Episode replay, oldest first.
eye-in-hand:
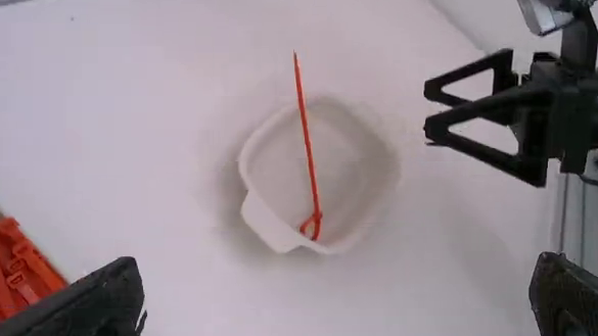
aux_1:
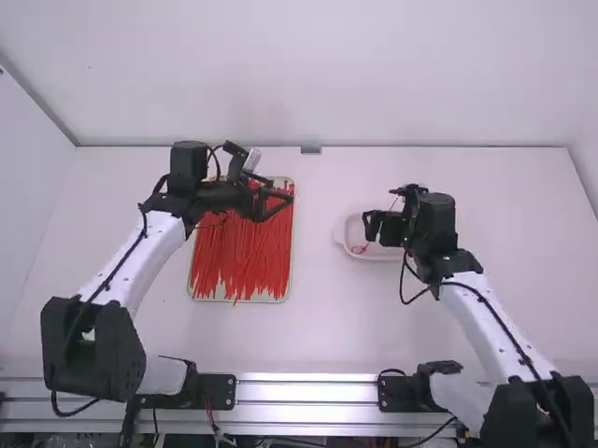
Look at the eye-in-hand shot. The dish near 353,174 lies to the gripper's right.
